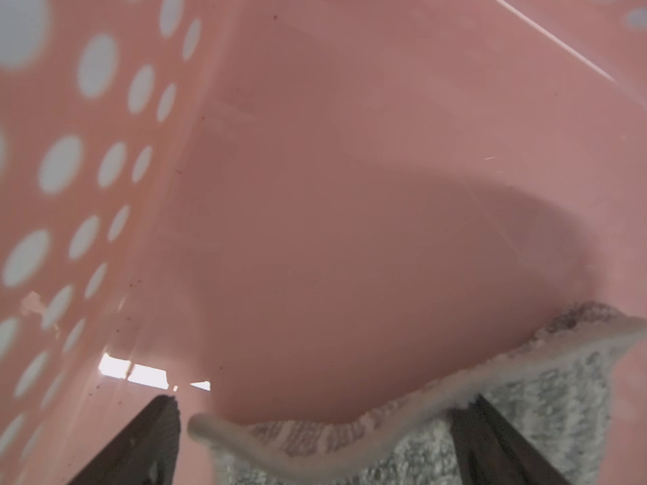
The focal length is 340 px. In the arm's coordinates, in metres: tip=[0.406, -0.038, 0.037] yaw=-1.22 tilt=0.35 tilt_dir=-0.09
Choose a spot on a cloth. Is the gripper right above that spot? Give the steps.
Cloth: at (379, 463)
Going straight down, the gripper lands at: (288, 359)
Error right in the image ≈ 0.022 m
Error up in the image ≈ -0.015 m
Image right, in the arm's axes = (cos(yaw), sin(yaw)) = (cos(-1.22), sin(-1.22)) = (0.344, -0.939)
Image up, in the arm's axes = (-sin(yaw), cos(yaw)) = (0.939, 0.344)
Move = error right × image right + error up × image up = 0.022 × (0.344, -0.939) + (-0.015) × (0.939, 0.344) = (-0.007, -0.026) m
New position = tip + move = (0.406, -0.038) + (-0.007, -0.026) = (0.399, -0.064) m
Length of the move = √((-0.007)² + (-0.026)²) = 0.027 m
Lined up (within 0.02 m)? 0.027 ≥ 0.02, so no
